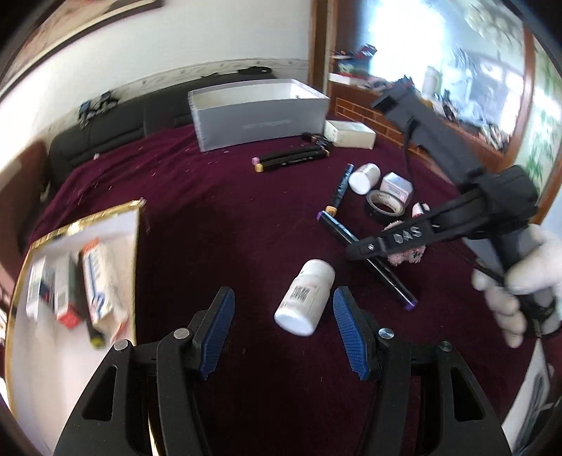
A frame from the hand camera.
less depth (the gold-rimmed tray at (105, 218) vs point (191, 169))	gold-rimmed tray at (105, 218)
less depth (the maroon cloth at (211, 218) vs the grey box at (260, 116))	maroon cloth
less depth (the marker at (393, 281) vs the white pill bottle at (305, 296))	white pill bottle
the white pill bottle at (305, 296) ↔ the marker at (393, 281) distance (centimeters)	10
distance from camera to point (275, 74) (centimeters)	136
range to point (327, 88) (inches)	47
